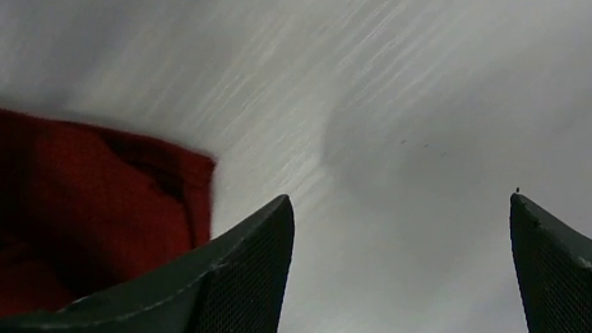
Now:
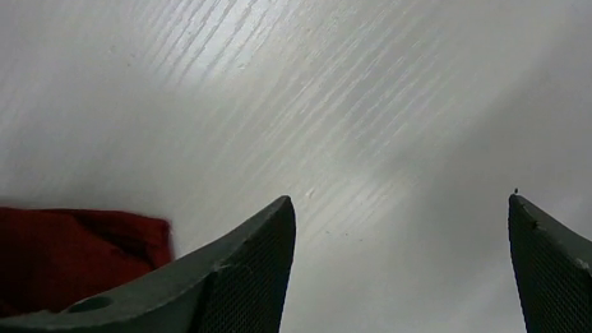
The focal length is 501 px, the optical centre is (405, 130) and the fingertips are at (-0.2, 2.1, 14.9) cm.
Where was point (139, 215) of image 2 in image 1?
[177, 144]
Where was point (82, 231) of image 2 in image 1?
[108, 158]
